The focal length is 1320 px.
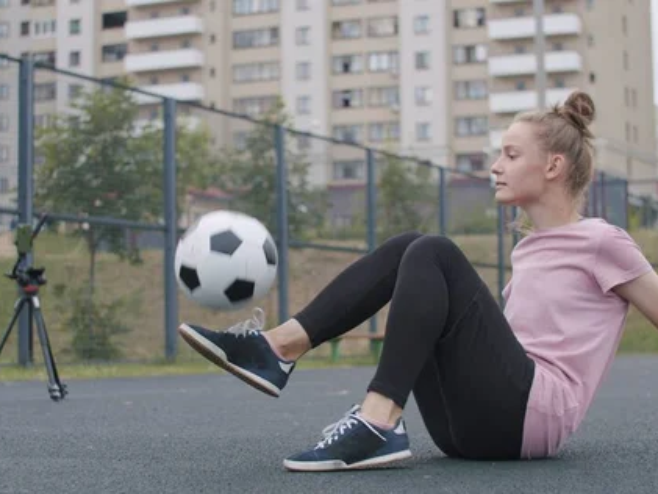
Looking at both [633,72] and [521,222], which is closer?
[521,222]

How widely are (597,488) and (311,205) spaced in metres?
11.8

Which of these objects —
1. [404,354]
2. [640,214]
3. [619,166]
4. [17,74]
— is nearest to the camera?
[404,354]

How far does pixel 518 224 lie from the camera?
3822 millimetres

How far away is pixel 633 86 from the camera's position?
55.3 metres

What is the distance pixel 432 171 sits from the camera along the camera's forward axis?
57.6 ft

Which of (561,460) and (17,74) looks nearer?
(561,460)

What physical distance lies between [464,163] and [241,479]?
181 ft

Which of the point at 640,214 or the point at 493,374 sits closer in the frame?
the point at 493,374

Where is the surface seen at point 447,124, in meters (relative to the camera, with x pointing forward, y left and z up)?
(57.12, -5.15, 5.32)

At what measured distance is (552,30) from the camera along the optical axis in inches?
2164

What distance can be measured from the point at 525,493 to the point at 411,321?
0.51m

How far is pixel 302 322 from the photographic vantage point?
11.4 feet

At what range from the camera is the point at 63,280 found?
11.3 m

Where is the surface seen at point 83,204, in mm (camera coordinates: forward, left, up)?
(11670, 2183, 382)

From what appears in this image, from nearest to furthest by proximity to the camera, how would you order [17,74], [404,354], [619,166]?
[404,354] → [17,74] → [619,166]

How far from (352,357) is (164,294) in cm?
317

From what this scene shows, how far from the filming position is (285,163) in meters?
14.5

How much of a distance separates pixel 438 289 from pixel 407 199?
13.4m

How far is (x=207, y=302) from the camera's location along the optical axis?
13.7 feet

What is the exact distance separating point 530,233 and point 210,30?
58.9m

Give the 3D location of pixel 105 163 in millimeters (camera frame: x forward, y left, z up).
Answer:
(12016, 2047, 766)

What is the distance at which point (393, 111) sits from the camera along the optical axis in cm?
5833
